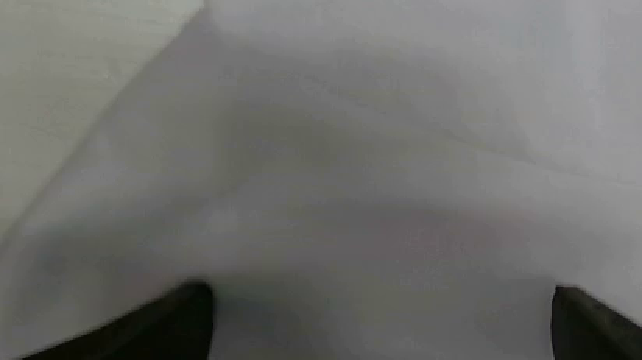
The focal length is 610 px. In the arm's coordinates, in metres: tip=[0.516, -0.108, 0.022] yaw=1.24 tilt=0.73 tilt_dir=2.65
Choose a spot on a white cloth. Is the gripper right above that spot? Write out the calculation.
White cloth: pixel (536, 84)
Where the gripper would land: (375, 291)
Gap right in the picture ≈ 0.038 m
Gap up in the picture ≈ 0.051 m
Picture right, in the arm's axes = (cos(yaw), sin(yaw)) = (cos(1.24), sin(1.24)) = (0.325, 0.946)
Picture up, in the arm's axes = (-sin(yaw), cos(yaw)) = (-0.946, 0.325)
Move = gap right * picture right + gap up * picture up = 0.038 * (0.325, 0.946) + 0.051 * (-0.946, 0.325) = (-0.036, 0.053) m
Target = tip + move = (0.516, -0.108) + (-0.036, 0.053) = (0.480, -0.055) m
Distance to move = sqrt((-0.036)^2 + 0.053^2) = 0.064 m
Lined up (within 0.02 m)? 0.064 >= 0.02, so no
